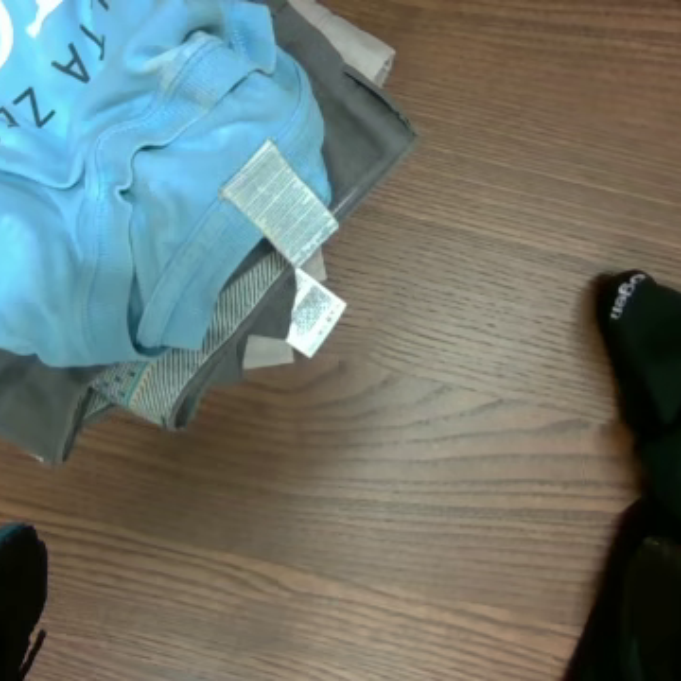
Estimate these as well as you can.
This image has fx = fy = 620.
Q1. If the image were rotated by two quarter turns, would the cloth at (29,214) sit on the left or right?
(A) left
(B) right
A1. B

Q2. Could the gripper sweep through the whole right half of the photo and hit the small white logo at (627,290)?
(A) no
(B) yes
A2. B

